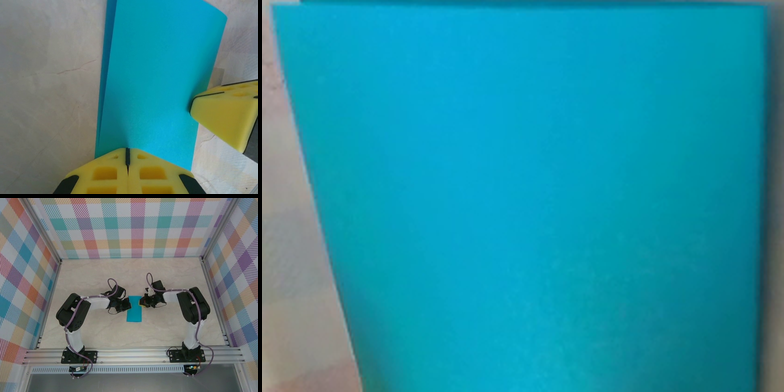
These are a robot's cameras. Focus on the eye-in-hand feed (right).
does the paper located at column 541, row 236 sit closer to the lens than the spot at pixel column 294, row 301 does
Write 1 for yes and 0 for no.
1
What depth would a depth sensor at the camera report for the spot at pixel column 383, row 331 (centimetres)? No need to be exact. Reply in plain English.
The distance between the camera and the spot at pixel column 383, row 331 comes out to 13 cm.
Camera distance of the spot at pixel column 396, row 168 (centimetres)? No need to be exact. Reply in plain English.
The scene depth at the spot at pixel column 396, row 168 is 11 cm.
What's the camera depth reading for the spot at pixel column 394, row 334 (centimetres)? No need to be exact. Reply in plain English.
In this image, the depth of the spot at pixel column 394, row 334 is roughly 13 cm.
